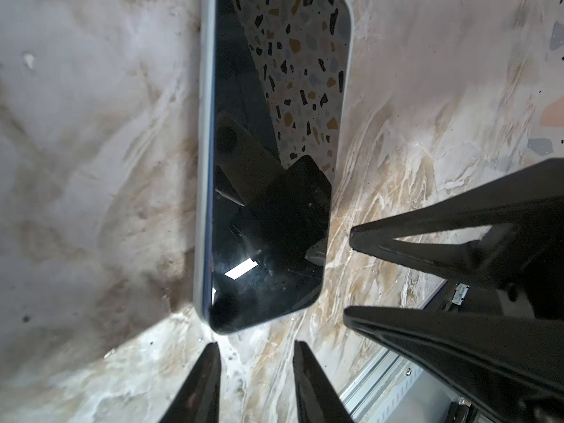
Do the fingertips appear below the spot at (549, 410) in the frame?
no
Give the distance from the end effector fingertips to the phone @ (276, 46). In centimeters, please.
11.9
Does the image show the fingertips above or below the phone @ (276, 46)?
below
